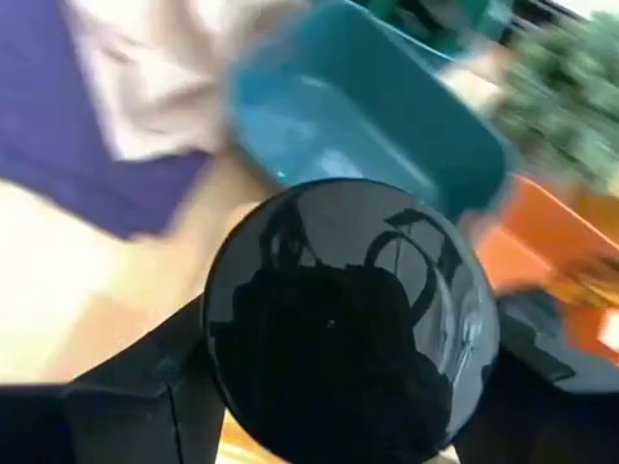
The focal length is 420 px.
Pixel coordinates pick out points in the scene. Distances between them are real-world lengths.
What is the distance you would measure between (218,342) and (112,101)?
12.52 inches

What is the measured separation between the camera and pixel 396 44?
35.3cm

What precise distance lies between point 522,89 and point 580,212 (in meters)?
0.17

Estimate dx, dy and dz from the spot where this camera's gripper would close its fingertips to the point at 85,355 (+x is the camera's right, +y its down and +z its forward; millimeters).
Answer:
(-156, 66, 164)

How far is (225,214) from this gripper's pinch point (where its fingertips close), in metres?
0.24

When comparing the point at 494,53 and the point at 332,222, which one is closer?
the point at 332,222

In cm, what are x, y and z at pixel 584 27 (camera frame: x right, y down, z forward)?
(21.4, -15.9, 33.8)

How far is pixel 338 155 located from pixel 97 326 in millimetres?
240

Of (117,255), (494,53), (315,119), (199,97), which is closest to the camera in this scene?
(117,255)

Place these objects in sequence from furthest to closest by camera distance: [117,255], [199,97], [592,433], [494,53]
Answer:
[494,53] → [199,97] → [117,255] → [592,433]

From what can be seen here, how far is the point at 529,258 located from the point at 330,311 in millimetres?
389

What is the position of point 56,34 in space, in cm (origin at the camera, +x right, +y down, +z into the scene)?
(-20.8, -16.3, 32.5)

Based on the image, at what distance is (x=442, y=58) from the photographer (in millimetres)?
391

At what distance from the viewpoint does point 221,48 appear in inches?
13.42

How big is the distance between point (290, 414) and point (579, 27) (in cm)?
40.1

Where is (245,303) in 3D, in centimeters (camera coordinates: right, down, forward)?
(-1.0, 1.2, 6.7)

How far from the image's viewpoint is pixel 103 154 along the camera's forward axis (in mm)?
309

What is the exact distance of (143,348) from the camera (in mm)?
68

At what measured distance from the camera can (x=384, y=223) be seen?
0.07 m

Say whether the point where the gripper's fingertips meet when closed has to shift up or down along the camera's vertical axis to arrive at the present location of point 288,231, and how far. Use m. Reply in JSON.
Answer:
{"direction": "up", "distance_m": 0.019}

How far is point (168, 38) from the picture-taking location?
0.34 metres

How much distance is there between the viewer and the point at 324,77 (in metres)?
0.39

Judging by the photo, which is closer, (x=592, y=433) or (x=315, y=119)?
(x=592, y=433)

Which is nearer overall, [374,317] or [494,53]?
[374,317]

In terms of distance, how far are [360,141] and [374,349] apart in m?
0.34

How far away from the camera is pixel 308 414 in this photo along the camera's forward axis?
6.3cm

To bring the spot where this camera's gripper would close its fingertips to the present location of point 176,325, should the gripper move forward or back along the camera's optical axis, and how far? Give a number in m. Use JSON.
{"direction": "back", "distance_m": 0.033}
